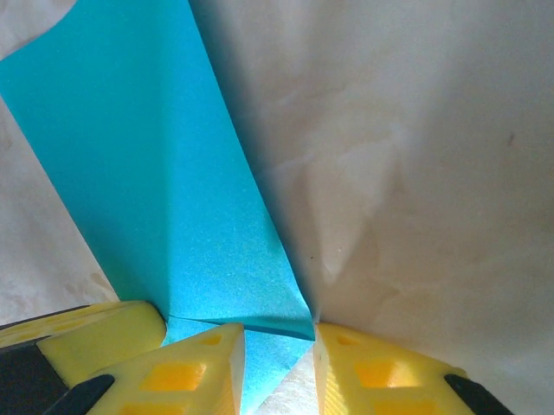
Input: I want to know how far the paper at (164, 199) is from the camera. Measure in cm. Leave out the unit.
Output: 10.1
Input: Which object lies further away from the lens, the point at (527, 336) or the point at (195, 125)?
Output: point at (195, 125)
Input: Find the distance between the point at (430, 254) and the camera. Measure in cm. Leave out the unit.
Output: 6.7
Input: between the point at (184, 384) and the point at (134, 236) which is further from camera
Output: point at (134, 236)
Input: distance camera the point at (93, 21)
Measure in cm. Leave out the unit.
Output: 8.8
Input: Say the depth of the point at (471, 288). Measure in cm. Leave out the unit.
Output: 6.5
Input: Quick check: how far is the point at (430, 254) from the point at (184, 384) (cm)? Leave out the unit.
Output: 5.8
